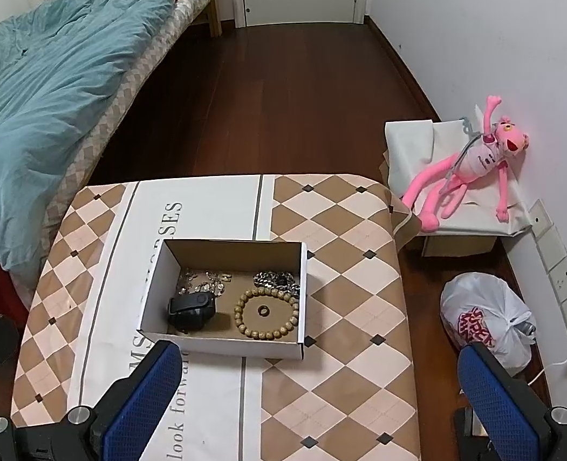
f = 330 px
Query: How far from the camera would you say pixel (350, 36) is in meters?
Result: 1.95m
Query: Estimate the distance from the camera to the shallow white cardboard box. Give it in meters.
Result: 0.33m
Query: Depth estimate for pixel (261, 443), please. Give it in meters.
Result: 0.31m
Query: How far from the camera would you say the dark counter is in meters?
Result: not in the image
